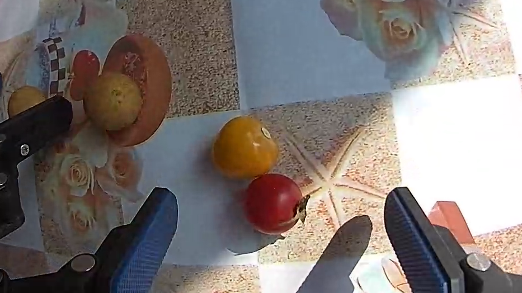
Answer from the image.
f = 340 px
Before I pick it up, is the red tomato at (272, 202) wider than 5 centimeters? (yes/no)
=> No
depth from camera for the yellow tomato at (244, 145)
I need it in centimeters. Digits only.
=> 12.3
